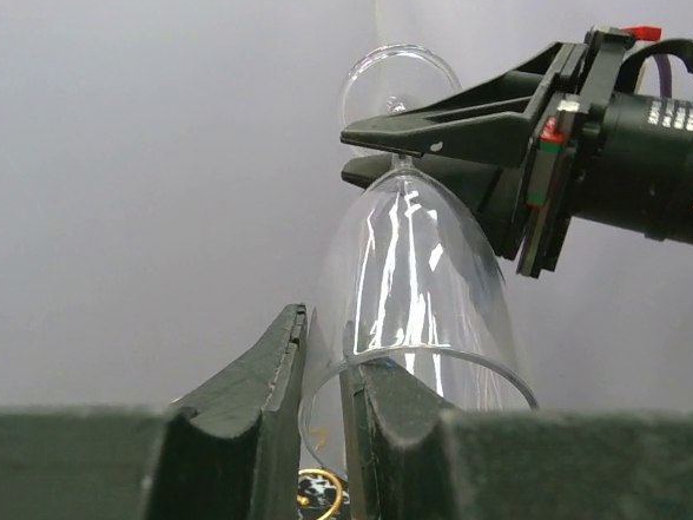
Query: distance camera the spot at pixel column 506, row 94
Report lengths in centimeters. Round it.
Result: 24 centimeters
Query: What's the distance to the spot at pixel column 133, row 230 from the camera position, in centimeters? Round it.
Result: 61 centimeters
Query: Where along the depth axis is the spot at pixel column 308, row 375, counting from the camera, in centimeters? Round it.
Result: 12 centimeters
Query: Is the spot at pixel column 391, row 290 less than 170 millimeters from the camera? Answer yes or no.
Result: yes
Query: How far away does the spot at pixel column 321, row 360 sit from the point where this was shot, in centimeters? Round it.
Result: 12 centimeters
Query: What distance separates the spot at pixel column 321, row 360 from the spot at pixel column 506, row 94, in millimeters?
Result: 176 millimeters
